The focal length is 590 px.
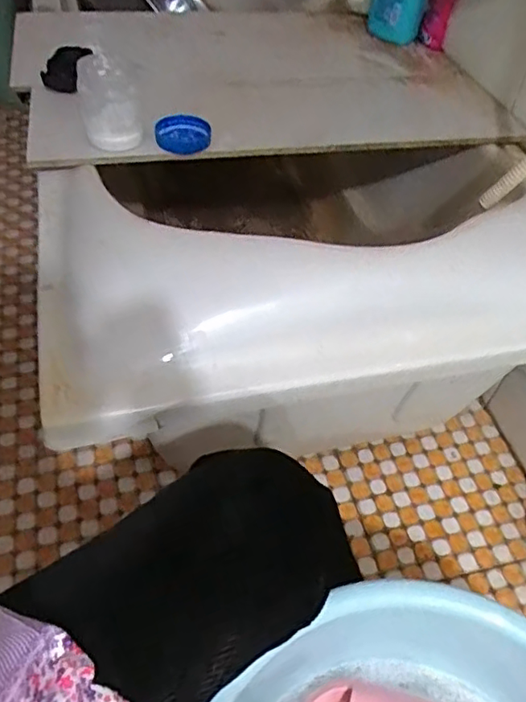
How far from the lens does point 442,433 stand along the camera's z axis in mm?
1039

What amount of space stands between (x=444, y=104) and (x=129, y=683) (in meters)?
0.896

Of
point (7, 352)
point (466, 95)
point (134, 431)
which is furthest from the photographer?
point (7, 352)

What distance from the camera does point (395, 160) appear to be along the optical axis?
1.061m

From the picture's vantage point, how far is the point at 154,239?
0.595 metres

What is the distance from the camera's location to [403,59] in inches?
37.63

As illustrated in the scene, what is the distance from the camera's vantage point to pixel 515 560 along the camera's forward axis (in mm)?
904

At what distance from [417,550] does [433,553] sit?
0.025m

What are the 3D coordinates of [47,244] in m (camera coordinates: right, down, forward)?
(-0.230, -0.114, 0.632)

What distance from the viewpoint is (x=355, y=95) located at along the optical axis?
3.342ft

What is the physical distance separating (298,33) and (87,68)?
450 millimetres

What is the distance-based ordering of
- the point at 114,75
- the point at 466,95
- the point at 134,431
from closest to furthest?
the point at 134,431 < the point at 114,75 < the point at 466,95

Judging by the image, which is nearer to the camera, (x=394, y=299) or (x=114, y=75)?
(x=394, y=299)

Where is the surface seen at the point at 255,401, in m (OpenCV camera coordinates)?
(-0.007, 0.049, 0.570)

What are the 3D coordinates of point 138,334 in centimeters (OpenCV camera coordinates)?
(-11.8, -1.5, 56.2)

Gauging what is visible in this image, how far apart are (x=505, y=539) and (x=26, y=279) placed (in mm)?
1051

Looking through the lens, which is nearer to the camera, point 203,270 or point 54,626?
point 54,626

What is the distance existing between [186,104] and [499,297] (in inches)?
22.07

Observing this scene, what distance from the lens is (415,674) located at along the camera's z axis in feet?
2.072

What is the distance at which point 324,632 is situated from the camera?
1.859ft

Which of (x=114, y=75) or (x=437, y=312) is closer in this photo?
(x=437, y=312)

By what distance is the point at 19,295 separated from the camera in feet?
4.043

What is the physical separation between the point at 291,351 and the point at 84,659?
0.306 metres
